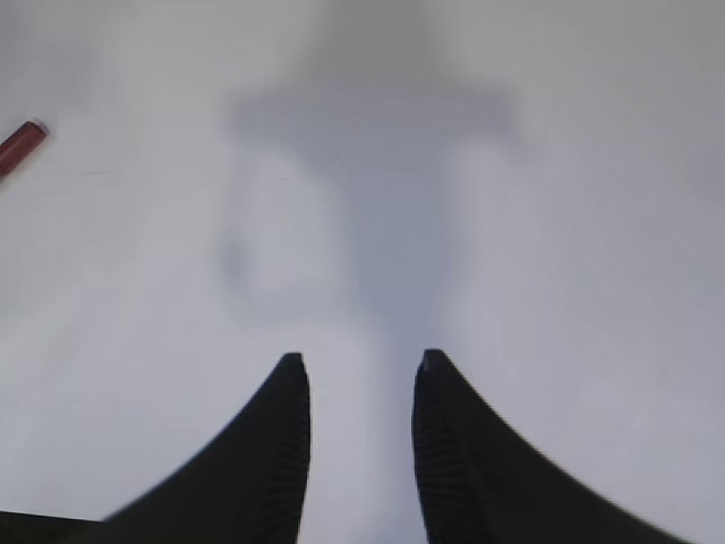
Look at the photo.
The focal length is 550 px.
The surface at <523, 354> appears at a camera distance of 34.9 centimetres.
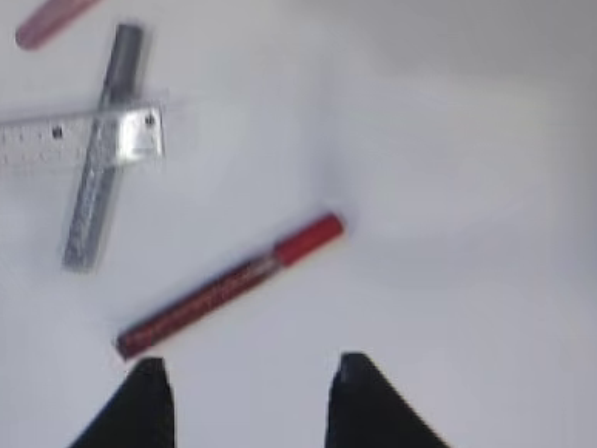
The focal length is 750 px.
The surface at <178, 161> appears at a camera distance of 37.6 centimetres.
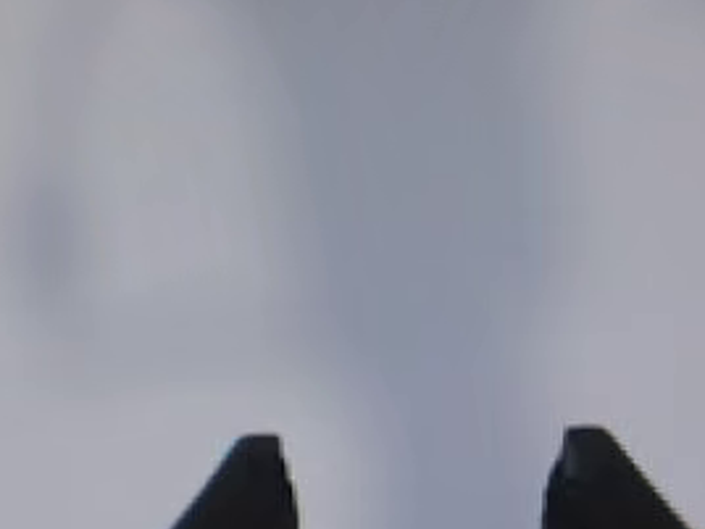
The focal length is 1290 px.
The surface at <211, 19> appears at a camera distance of 33.9 centimetres.
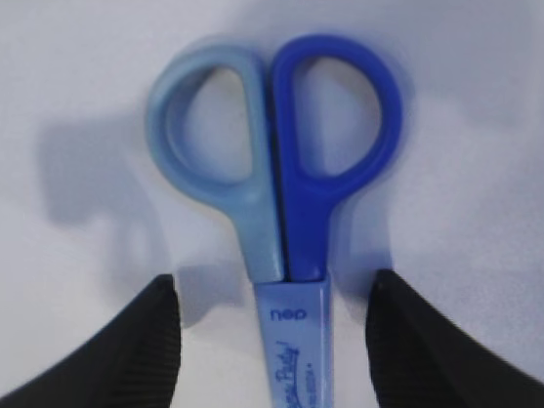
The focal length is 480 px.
The surface at <10, 362> appears at a camera distance of 14.3 centimetres.
